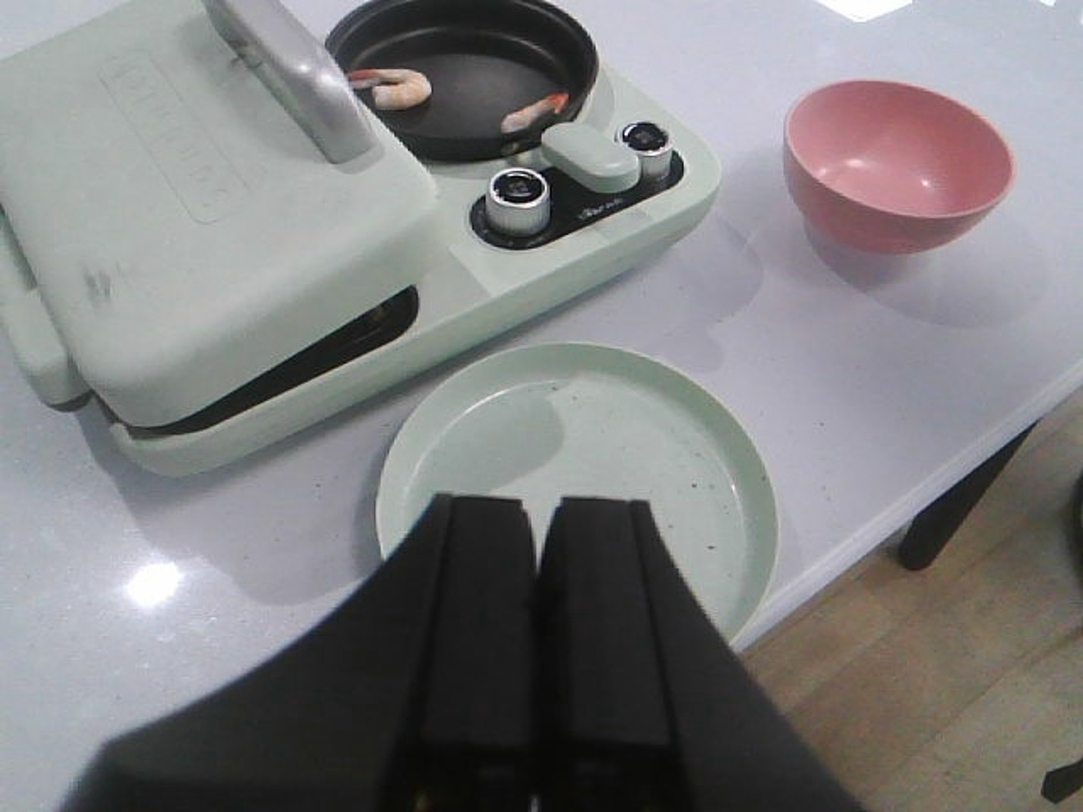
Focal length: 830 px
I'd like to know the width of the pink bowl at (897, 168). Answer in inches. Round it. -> approx. 6 inches
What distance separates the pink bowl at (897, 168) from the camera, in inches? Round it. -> approx. 22 inches
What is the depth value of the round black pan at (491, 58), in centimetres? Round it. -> approx. 55 centimetres
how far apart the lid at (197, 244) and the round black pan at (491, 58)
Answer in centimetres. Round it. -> approx. 27 centimetres
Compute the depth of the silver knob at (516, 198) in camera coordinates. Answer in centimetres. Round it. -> approx. 43 centimetres
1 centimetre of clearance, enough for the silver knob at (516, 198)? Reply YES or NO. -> NO
